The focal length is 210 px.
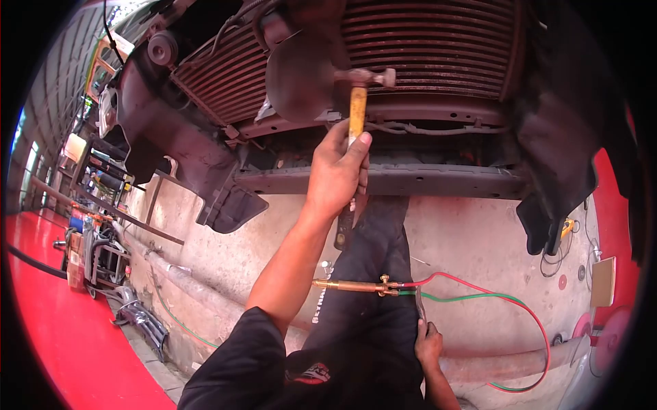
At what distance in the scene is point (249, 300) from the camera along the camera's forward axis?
321 millimetres

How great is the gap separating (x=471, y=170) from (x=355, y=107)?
0.893 ft

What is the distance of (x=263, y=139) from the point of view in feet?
2.064

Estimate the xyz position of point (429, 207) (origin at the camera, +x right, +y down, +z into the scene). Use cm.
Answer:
(49.0, -2.9, 90.8)

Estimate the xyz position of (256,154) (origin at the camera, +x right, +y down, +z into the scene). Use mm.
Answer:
(-237, -202, 672)

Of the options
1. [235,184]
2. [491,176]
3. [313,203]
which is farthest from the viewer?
[235,184]

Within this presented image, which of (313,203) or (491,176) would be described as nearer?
(313,203)

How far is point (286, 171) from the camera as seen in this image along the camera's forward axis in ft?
1.617

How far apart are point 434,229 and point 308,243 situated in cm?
77.2

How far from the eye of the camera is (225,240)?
129.9 cm

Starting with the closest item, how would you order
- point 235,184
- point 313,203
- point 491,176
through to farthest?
1. point 313,203
2. point 491,176
3. point 235,184

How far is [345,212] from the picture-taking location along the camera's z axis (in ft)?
1.048

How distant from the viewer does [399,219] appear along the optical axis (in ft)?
2.459

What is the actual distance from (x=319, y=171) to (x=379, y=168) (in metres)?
0.195

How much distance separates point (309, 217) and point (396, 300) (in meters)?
0.428

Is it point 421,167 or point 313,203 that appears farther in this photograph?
point 421,167

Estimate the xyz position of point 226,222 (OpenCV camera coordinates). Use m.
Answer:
(-0.287, 0.025, 0.558)

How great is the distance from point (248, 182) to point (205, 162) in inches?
5.38

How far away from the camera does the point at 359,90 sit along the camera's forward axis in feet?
0.788

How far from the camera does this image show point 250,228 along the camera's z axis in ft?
4.079

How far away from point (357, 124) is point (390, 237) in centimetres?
50.5

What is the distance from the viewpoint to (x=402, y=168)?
392 mm

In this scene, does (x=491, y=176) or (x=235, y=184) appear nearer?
(x=491, y=176)
